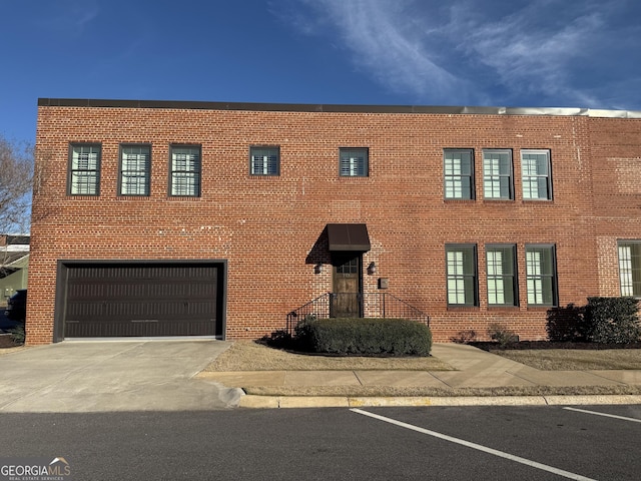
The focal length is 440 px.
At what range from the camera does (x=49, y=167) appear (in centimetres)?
1343

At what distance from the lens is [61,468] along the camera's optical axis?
459 cm

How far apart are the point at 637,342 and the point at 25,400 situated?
14.9m

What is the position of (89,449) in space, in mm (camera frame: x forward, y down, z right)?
(5102, 2418, -2673)

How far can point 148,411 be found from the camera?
677 cm

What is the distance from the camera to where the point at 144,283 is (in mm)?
13477

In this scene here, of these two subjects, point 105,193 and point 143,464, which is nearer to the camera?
point 143,464

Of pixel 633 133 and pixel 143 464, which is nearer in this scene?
pixel 143 464

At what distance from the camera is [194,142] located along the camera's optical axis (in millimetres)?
13875

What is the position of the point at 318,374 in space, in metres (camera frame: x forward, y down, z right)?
(8.90, 2.70, -0.03)

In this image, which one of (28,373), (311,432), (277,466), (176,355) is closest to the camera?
(277,466)

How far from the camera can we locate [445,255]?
13914 mm

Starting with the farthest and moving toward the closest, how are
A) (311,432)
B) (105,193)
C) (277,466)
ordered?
(105,193)
(311,432)
(277,466)

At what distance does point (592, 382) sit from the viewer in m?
8.20

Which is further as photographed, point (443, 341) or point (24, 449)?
point (443, 341)

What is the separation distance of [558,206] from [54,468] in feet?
47.9

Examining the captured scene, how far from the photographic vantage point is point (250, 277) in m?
13.5

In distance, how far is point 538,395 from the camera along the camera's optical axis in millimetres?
7434

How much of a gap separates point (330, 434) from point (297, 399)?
61.8 inches

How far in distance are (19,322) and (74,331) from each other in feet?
19.8

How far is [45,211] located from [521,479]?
46.0 ft

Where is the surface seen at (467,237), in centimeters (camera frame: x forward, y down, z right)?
(1400, -8, 466)

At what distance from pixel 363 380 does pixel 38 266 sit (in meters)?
10.5
